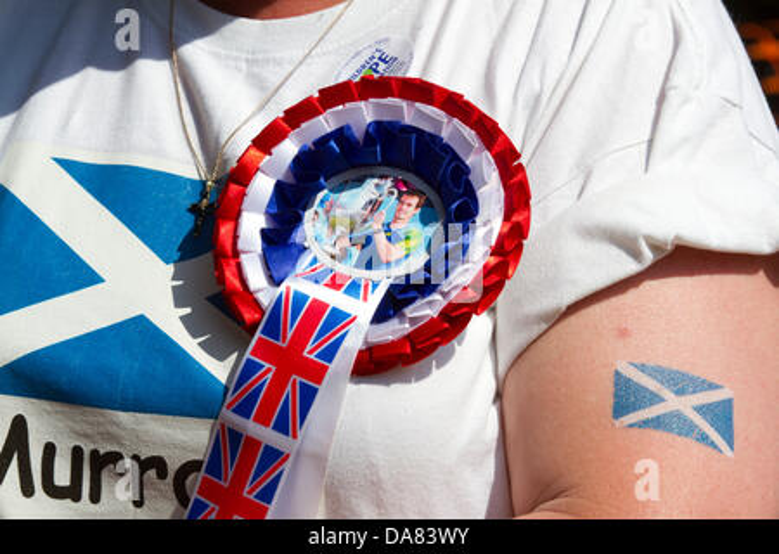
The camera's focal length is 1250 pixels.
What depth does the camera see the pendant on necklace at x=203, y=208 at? 49.1 centimetres
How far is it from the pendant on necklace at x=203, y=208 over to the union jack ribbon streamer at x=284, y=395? 8.7 centimetres
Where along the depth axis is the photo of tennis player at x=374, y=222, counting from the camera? 47.6 centimetres
